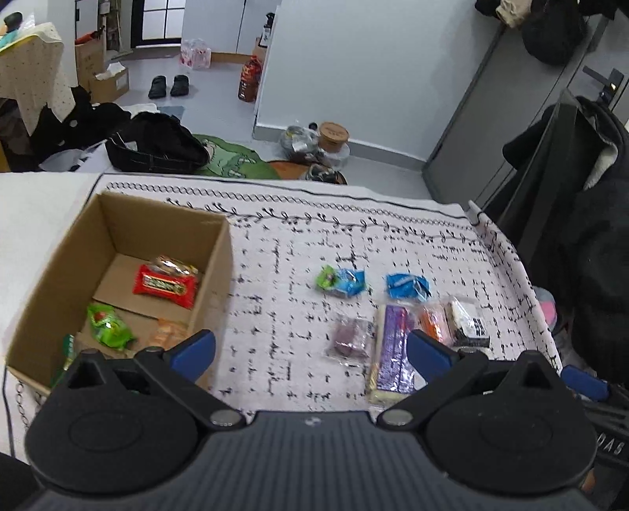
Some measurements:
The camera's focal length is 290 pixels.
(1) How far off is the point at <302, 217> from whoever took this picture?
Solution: Around 40.9 centimeters
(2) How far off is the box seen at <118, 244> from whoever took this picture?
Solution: Around 29.5 centimeters
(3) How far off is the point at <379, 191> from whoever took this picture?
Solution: Around 130.5 centimeters
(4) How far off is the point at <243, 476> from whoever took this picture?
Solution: Around 4.2 centimeters
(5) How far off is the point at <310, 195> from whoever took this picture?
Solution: Around 44.3 centimeters
